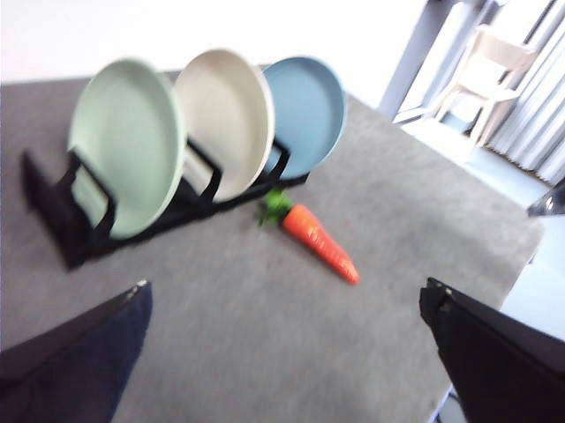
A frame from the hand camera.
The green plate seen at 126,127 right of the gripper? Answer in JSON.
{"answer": false}
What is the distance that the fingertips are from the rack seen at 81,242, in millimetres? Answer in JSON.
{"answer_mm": 395}
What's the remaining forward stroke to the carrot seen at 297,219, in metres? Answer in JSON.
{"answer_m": 0.40}
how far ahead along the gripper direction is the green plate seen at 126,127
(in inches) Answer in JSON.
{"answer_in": 15}
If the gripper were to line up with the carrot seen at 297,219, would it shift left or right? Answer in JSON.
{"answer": "right"}
